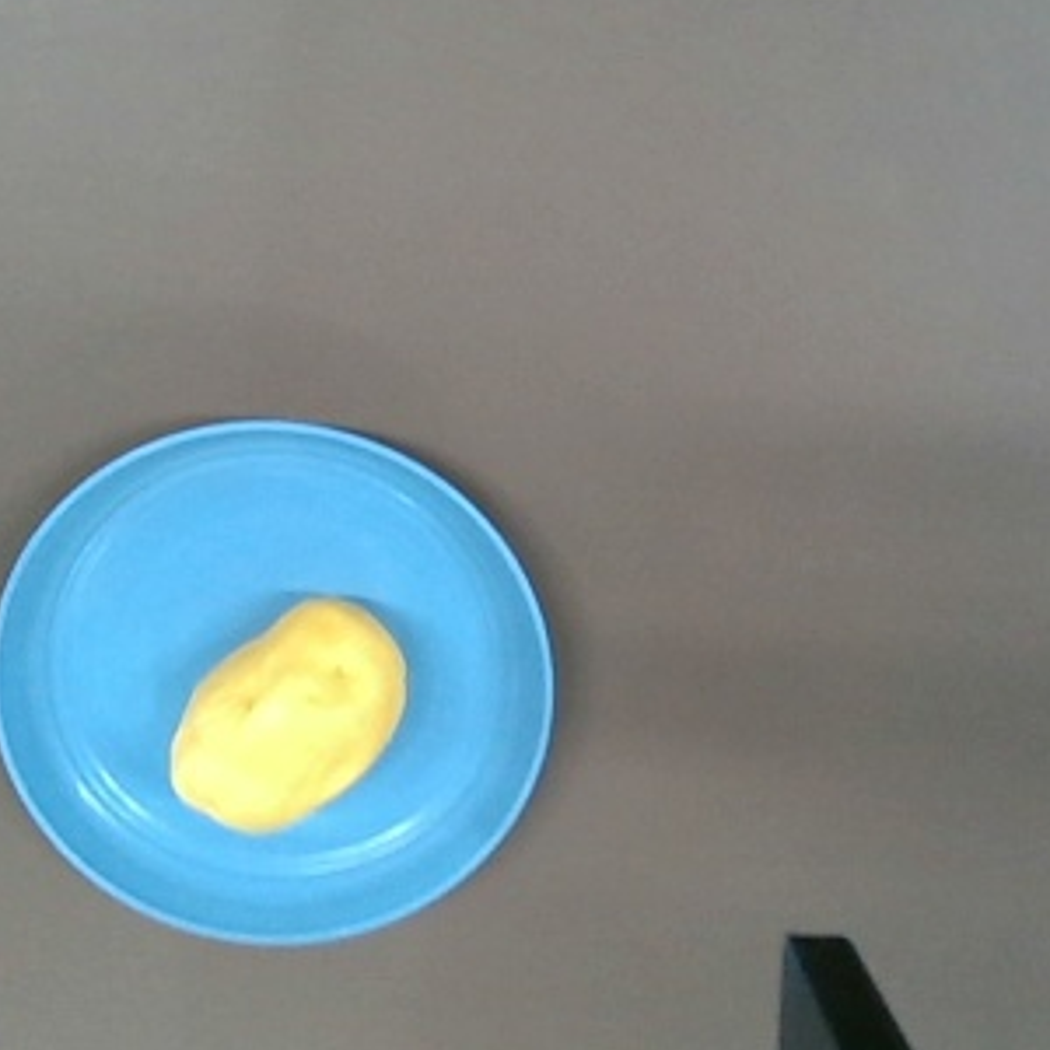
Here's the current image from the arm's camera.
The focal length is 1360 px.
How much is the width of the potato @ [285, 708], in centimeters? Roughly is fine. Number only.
6

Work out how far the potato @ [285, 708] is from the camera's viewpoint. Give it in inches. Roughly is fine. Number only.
18

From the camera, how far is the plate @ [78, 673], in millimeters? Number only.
491

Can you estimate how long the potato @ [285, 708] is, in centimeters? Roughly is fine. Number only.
9

